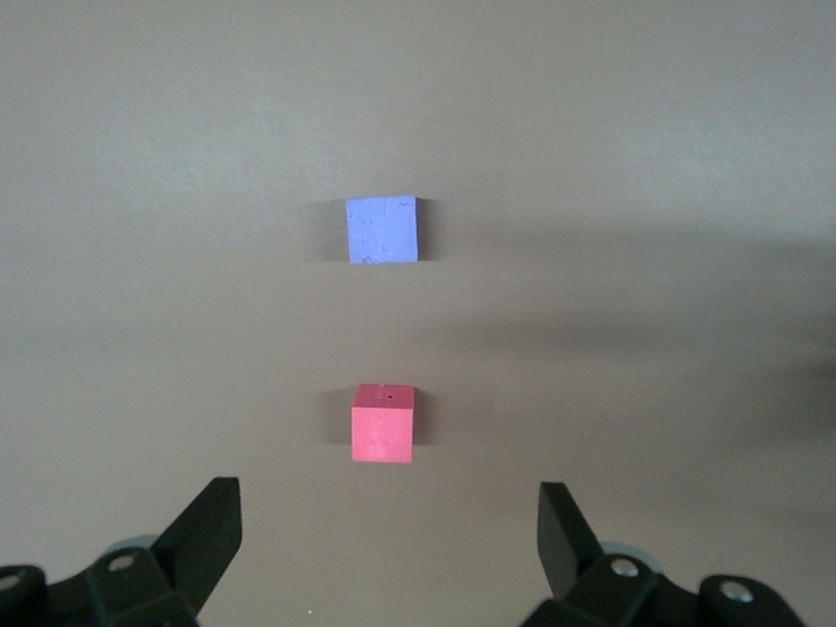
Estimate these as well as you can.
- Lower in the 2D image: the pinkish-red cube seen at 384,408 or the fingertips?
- In the 2D image, the fingertips appear lower than the pinkish-red cube seen at 384,408.
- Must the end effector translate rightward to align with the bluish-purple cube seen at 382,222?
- No.
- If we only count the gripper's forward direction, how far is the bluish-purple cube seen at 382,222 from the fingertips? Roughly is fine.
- Roughly 12 inches.
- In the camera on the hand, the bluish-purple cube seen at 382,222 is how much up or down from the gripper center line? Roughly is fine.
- 5 inches up.
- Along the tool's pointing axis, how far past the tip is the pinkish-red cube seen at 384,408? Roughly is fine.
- Roughly 13 inches.
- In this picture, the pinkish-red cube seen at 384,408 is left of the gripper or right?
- Left.
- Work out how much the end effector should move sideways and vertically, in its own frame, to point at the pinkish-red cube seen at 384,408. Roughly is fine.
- 1 inch left / 2 inches down.
